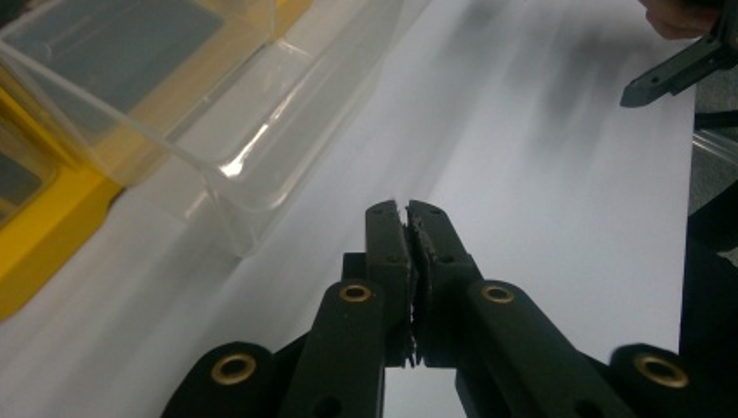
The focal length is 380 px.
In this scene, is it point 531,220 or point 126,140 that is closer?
point 126,140

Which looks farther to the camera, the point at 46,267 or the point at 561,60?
the point at 561,60

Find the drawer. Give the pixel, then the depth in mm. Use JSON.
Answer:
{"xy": [201, 131], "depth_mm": 208}

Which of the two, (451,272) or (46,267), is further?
(46,267)

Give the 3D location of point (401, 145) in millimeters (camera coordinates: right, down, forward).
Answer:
(19, -39, 228)

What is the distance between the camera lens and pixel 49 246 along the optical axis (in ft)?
0.51

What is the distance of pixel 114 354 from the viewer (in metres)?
0.16

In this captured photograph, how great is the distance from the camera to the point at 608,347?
7.69 inches

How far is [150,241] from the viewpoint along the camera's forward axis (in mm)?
179

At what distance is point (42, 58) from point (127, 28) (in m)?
0.03

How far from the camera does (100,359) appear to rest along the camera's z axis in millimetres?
156

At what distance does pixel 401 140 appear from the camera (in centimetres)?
23.0

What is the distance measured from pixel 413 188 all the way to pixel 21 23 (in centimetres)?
17.0

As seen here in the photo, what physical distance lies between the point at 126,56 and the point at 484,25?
248 mm

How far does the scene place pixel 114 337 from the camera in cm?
16.0

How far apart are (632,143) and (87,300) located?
1.086 feet

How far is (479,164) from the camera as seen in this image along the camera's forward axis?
9.11 inches

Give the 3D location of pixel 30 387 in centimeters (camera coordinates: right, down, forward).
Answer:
(-13.3, 7.0, 14.8)
